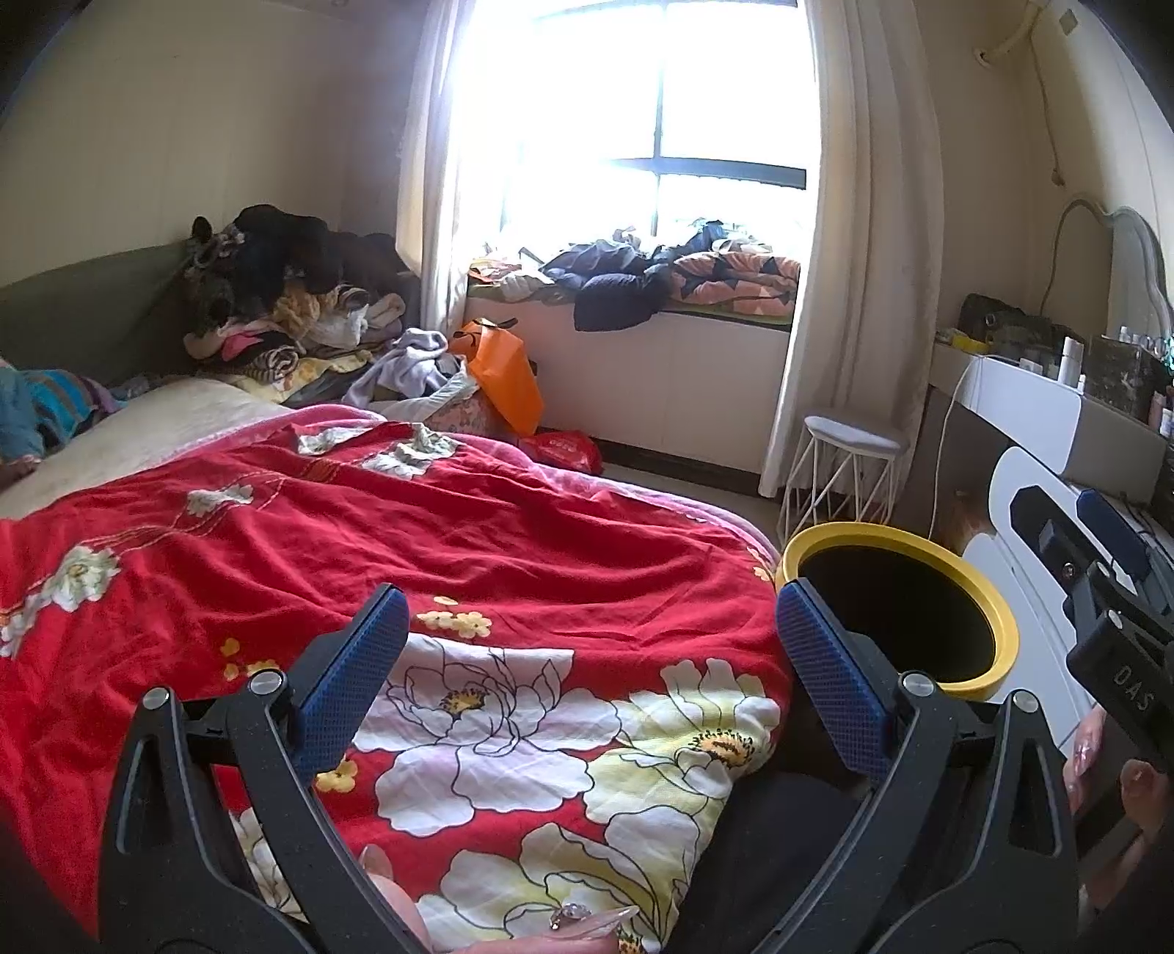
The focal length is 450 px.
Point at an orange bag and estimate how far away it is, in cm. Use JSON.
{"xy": [499, 362], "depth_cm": 159.2}
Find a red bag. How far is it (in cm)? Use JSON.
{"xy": [560, 448], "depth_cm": 170.0}
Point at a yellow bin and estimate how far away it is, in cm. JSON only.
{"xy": [890, 584], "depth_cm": 43.6}
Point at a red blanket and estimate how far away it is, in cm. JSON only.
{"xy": [585, 687], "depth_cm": 26.4}
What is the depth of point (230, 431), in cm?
62.5
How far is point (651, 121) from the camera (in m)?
1.911
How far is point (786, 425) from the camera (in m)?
1.296
